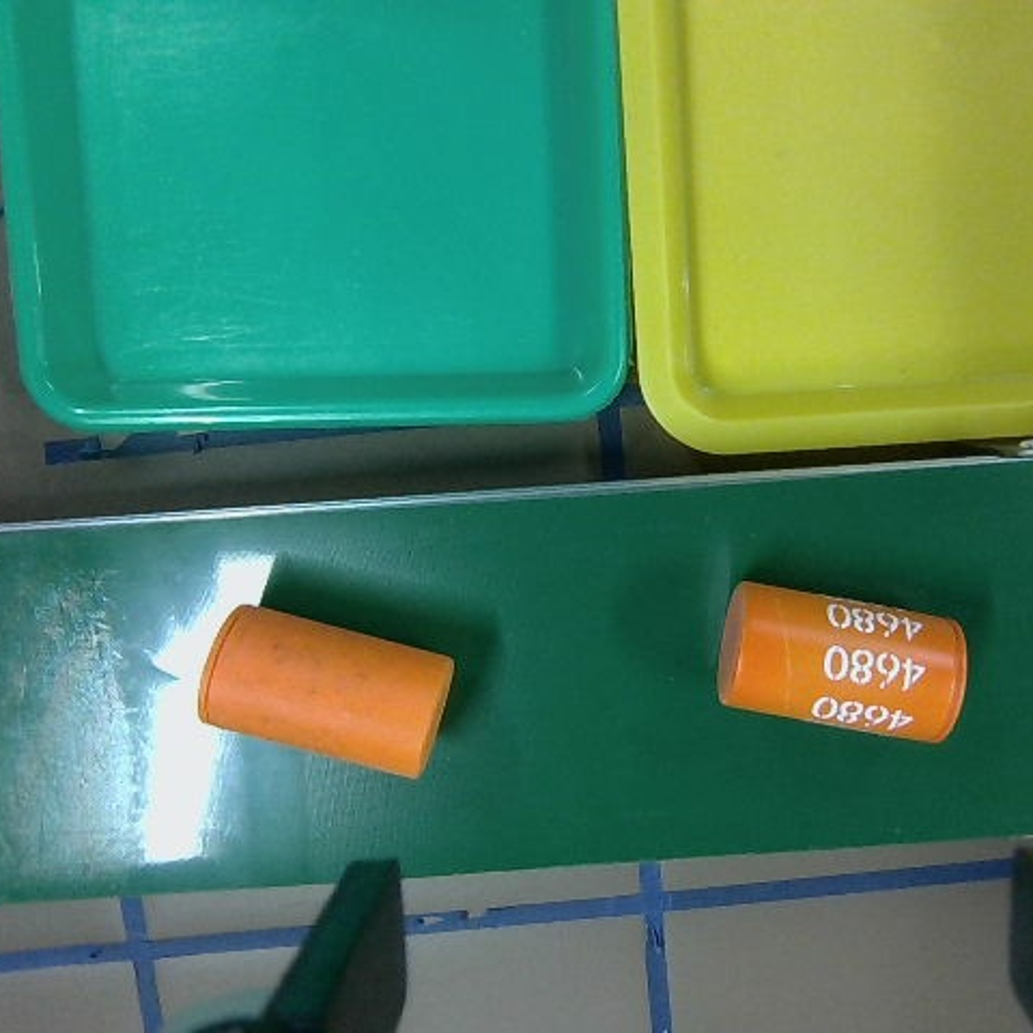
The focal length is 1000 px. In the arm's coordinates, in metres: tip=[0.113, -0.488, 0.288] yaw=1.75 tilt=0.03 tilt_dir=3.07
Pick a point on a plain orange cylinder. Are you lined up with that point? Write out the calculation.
Plain orange cylinder: pixel (289, 678)
Going straight down, the gripper lands at: (654, 620)
Error right in the image ≈ -0.135 m
Error up in the image ≈ -0.014 m
Image right, in the arm's axes = (cos(yaw), sin(yaw)) = (cos(1.75), sin(1.75)) = (-0.178, 0.984)
Image up, in the arm's axes = (-sin(yaw), cos(yaw)) = (-0.984, -0.178)
Move = error right × image right + error up × image up = -0.135 × (-0.178, 0.984) + (-0.014) × (-0.984, -0.178) = (0.038, -0.130) m
Goal = tip + move = (0.113, -0.488) + (0.038, -0.130) = (0.151, -0.618) m
Distance to move = √(0.038² + (-0.130)²) = 0.135 m
Lined up (within 0.02 m)? 0.135 ≥ 0.02, so no
